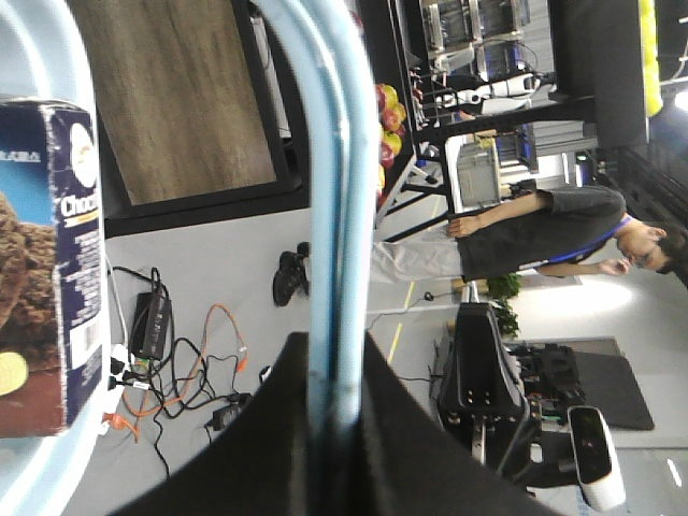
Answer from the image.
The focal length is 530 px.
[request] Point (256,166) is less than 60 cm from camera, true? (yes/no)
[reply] No.
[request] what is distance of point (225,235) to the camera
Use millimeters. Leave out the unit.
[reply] 2076
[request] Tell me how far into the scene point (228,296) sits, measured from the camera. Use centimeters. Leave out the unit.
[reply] 201.7
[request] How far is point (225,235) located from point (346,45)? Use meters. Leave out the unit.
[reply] 2.040
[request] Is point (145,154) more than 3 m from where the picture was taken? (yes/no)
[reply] No.
